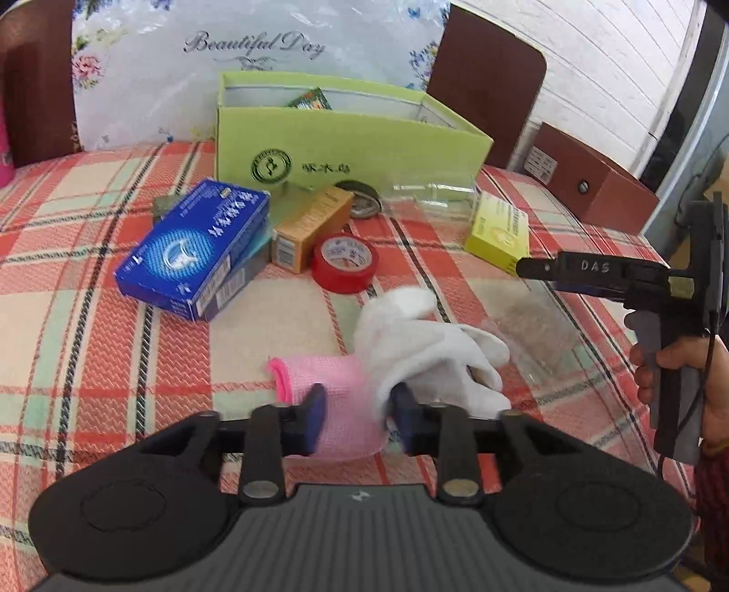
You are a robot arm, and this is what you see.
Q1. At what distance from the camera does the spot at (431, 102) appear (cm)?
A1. It's roughly 39.2 cm from the lens.

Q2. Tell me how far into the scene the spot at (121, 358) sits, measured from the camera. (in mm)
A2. Around 160 mm.

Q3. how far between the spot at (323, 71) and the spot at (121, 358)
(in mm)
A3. Best guess: 390 mm.

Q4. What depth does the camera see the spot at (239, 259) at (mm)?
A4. The spot at (239, 259) sits about 205 mm away.

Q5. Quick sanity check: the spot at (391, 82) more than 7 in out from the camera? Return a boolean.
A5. true

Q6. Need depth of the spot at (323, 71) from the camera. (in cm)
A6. It's roughly 35.0 cm from the lens.

